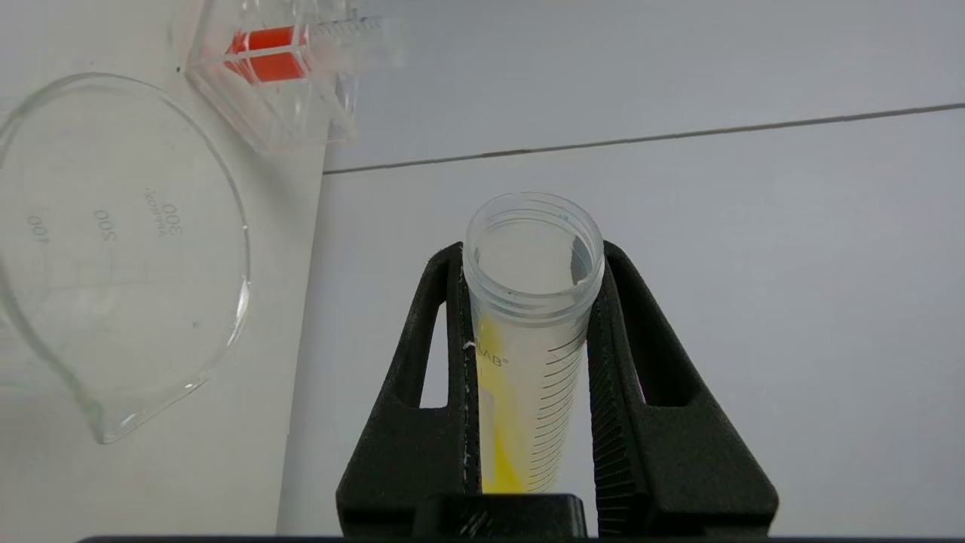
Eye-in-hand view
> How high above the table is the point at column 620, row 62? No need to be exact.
Its height is 289 mm.
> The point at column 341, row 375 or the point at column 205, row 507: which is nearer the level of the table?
The point at column 205, row 507 is lower.
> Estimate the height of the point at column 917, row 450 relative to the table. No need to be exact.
It's 438 mm up.
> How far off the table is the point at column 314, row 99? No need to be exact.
It's 60 mm up.
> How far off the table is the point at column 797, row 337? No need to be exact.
It's 383 mm up.
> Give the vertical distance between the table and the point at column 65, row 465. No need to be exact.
Its height is 0 mm.
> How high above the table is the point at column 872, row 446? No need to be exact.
Its height is 412 mm.
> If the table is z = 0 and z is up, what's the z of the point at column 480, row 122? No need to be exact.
Its height is 152 mm.
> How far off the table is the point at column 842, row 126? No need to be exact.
It's 463 mm up.
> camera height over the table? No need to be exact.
The camera is at 197 mm.
